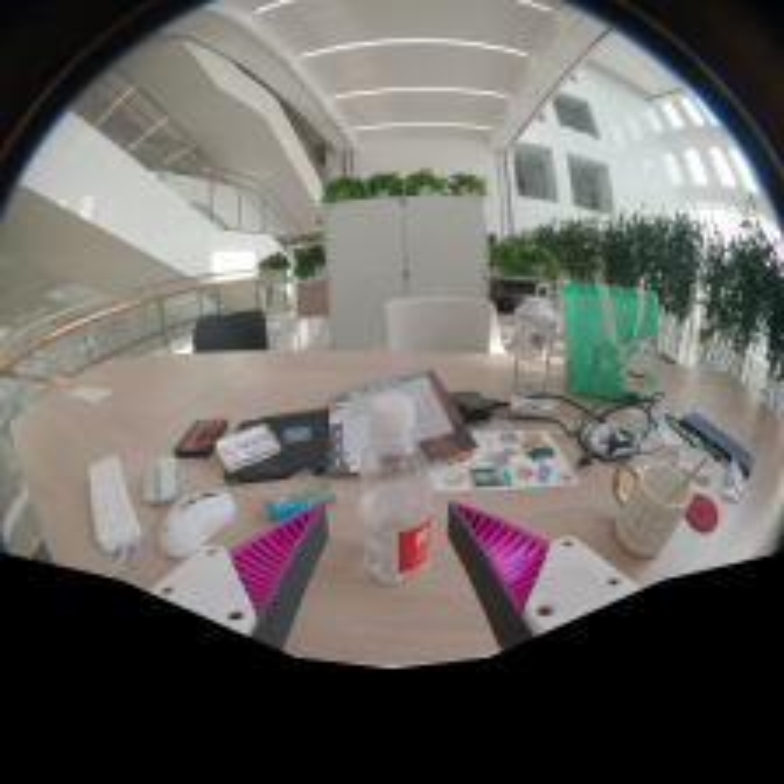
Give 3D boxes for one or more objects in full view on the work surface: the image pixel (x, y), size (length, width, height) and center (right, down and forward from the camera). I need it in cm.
- clear water bottle: [397, 491]; [5.2, 3.5, 17.1]; [0.4, 9.2, 21.9] cm

